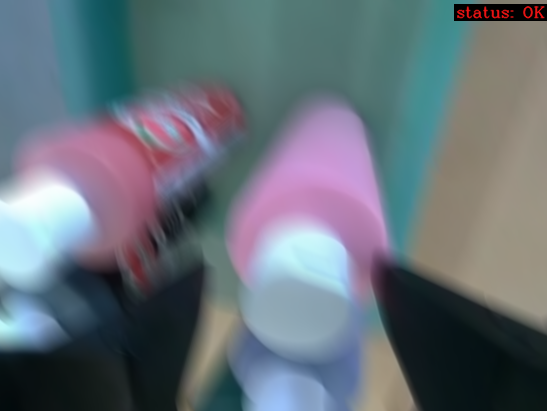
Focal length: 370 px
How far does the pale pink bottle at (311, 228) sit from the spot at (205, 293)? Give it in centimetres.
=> Roughly 3.4 centimetres.
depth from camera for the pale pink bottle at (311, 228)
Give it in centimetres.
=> 10.4 centimetres or so.
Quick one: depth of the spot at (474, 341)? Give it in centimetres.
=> Roughly 6.7 centimetres from the viewpoint.
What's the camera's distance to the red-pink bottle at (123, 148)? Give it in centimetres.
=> About 12.6 centimetres.
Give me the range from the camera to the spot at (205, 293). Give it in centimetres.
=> 10.1 centimetres or so.
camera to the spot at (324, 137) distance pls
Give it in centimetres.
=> Roughly 14.5 centimetres.
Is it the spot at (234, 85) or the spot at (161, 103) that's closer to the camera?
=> The spot at (161, 103) is the nearer one.
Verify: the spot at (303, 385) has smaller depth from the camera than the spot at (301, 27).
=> yes
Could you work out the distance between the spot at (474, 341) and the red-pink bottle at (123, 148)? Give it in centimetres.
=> That's roughly 11.4 centimetres.
